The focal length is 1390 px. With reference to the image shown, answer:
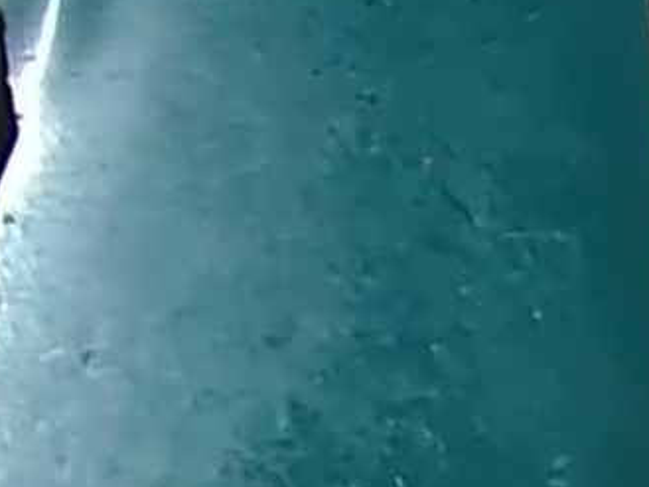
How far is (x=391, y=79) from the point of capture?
290mm

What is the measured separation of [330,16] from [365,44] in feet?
0.034

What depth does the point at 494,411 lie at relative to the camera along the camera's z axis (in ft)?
0.775

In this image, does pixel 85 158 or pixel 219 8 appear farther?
pixel 219 8

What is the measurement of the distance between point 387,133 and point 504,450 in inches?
3.00

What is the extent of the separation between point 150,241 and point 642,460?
9.6 centimetres

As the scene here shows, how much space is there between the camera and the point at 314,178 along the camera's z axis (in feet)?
0.890

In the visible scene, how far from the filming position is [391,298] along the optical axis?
251 mm

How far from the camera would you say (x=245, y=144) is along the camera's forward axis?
275 mm

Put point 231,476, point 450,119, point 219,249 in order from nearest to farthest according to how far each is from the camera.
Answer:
1. point 231,476
2. point 219,249
3. point 450,119

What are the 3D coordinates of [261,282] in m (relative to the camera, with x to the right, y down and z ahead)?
(-0.011, 0.007, 0.253)

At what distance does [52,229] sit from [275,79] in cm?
5.9

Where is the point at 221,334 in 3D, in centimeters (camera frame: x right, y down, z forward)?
(-1.8, 1.6, 24.5)

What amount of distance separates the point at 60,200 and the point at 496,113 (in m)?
0.090

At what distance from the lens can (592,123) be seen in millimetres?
282

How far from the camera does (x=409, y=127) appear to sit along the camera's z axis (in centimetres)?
28.1

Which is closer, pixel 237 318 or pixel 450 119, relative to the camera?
pixel 237 318

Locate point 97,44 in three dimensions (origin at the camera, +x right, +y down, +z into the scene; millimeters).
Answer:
(-48, -42, 293)

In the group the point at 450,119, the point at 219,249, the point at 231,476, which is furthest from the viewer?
the point at 450,119

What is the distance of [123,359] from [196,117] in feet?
0.200

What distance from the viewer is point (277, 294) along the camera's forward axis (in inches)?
9.89

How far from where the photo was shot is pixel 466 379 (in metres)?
0.240

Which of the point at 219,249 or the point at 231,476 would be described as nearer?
the point at 231,476
